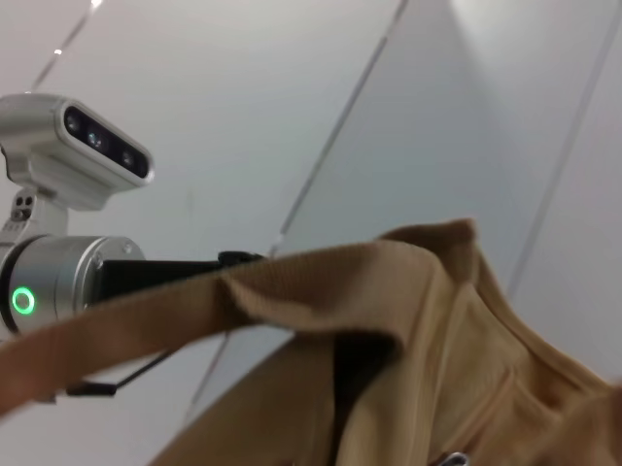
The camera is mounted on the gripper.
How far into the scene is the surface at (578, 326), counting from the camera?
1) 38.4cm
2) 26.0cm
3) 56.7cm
3)
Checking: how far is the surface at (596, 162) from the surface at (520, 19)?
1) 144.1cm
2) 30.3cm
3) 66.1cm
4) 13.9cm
2)
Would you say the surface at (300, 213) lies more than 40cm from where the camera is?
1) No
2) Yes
2)
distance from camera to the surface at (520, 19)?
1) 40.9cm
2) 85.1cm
2)
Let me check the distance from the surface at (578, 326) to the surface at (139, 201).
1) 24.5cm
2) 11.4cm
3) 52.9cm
3)
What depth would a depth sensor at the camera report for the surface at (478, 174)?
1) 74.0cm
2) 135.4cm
1)
